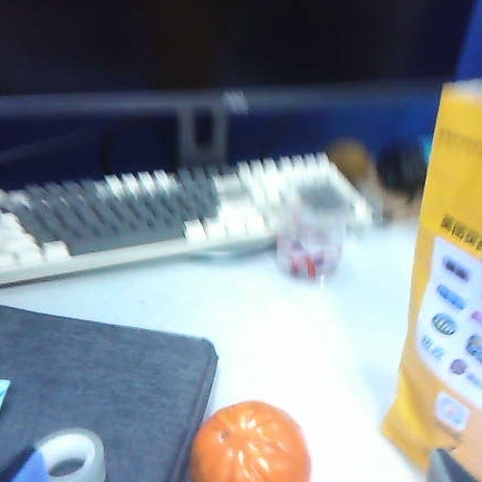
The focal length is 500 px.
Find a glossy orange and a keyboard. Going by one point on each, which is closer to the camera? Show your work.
Glossy orange: at (249, 468), depth ≈ 29.3 cm
Keyboard: at (58, 228), depth ≈ 53.6 cm
Depths: 29.3 < 53.6
Answer: glossy orange
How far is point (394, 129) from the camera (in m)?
0.83
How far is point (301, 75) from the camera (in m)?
0.56
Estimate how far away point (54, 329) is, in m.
0.43
